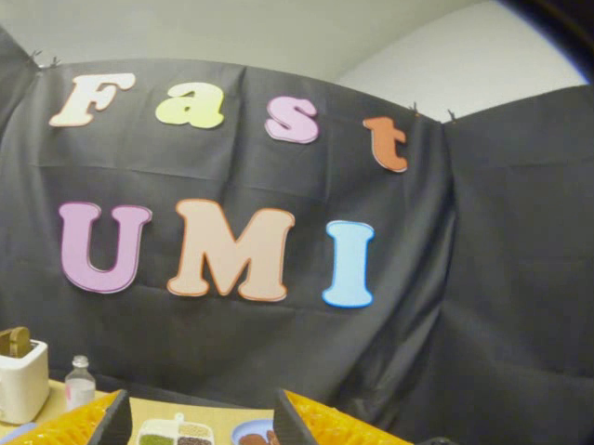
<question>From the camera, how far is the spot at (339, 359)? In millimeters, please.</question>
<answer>845 millimeters.</answer>
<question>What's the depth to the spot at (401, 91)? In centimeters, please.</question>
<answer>156.6 centimeters.</answer>
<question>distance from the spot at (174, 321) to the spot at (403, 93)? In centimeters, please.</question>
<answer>174.6 centimeters.</answer>
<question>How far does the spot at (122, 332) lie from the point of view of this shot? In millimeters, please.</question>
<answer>736 millimeters.</answer>
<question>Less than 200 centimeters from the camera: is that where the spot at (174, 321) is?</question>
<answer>Yep.</answer>
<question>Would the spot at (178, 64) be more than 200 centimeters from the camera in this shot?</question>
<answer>Nope.</answer>
